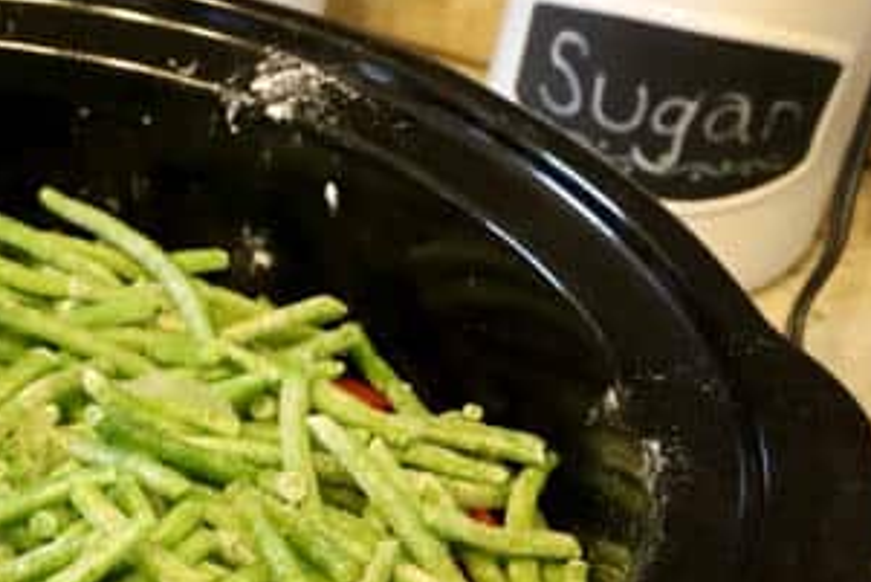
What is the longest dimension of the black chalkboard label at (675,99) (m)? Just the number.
0.081

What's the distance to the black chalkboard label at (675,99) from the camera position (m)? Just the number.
0.838

